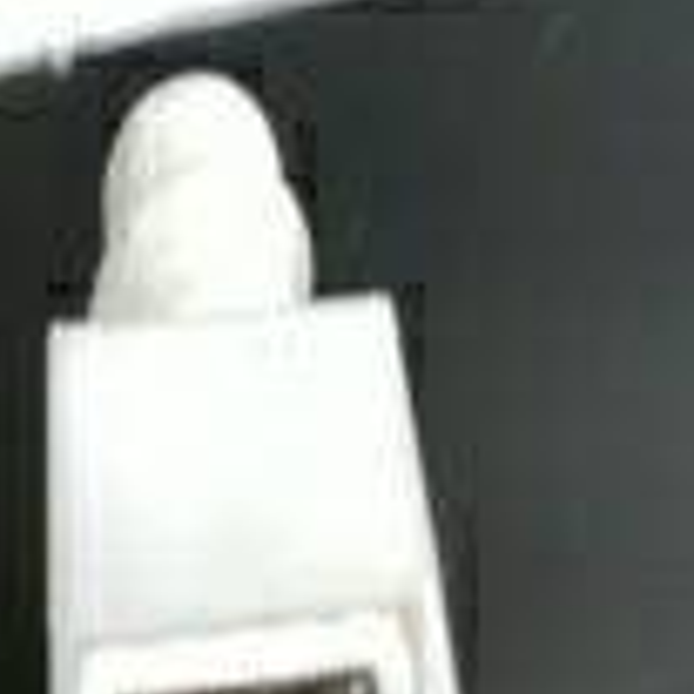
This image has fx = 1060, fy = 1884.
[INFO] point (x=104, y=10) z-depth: 7.1 inches.
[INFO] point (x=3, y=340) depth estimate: 5.9 inches.
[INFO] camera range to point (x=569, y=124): 7.5 inches.
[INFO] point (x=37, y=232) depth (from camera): 6.3 inches.
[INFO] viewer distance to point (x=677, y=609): 6.1 inches.
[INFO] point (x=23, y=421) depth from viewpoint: 5.7 inches.
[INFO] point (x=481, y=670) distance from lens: 5.7 inches.
